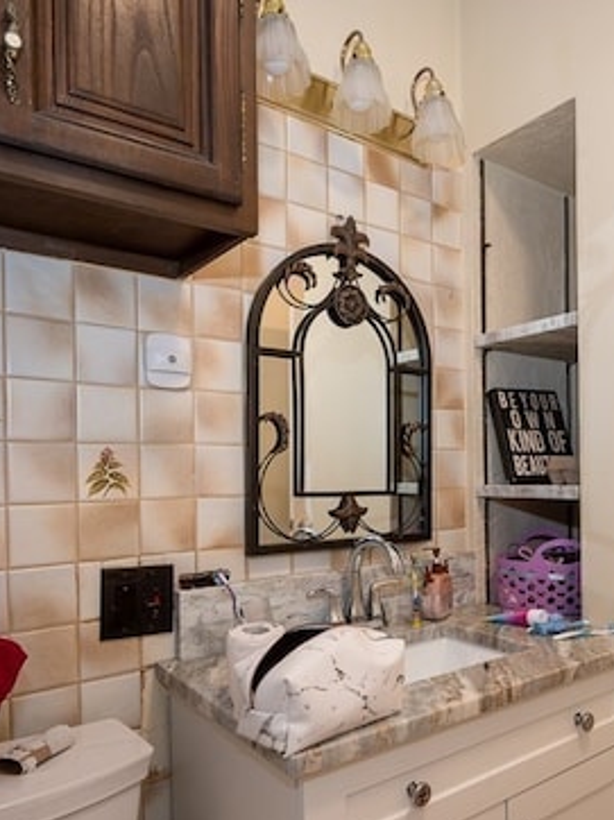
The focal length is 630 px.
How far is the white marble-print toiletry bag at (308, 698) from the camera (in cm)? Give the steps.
Edges: (237, 717), (406, 658)
Actual size ~ 23.2 cm
Apparent size = sqrt((406 - 237)**2 + (717 - 658)**2) = 179 px
Depth = focal length * actual size / apparent size = 630 * 23.2 / 179 = 81.7 cm
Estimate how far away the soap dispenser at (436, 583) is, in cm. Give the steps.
Edges: (436, 546), (436, 621)
Actual size ~ 16.8 cm
Apparent size = 621 - 546 = 75 px
Depth = focal length * actual size / apparent size = 630 * 16.8 / 75 = 141.1 cm
